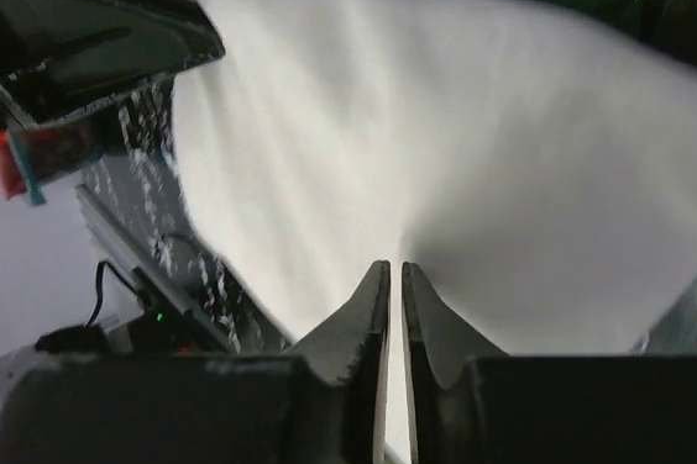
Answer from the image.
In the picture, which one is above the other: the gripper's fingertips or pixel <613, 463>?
the gripper's fingertips
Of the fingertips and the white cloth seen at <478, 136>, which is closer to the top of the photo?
the white cloth seen at <478, 136>
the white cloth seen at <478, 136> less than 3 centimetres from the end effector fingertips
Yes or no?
no
